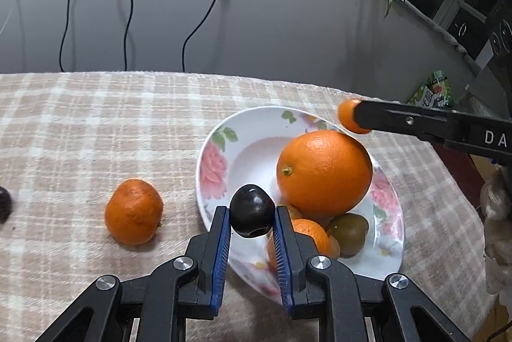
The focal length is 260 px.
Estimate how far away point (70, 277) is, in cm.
11.2
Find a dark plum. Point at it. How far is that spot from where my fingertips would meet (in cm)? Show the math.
Where the fingertips would meet: pixel (251, 214), depth ≈ 13.1 cm
Dark plum: pixel (252, 211), depth ≈ 11.4 cm
Ahead = object depth - fingertip depth = 11.4 - 13.1 = -1.7 cm
Right of the fingertips ≈ 0.0 cm
Down from the fingertips ≈ -0.6 cm
Distance = √(ahead² + right² + down²) = √((-1.7)² + 0.0² + (-0.6)²) = 1.8 cm
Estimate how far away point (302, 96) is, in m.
0.329
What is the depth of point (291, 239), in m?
0.095
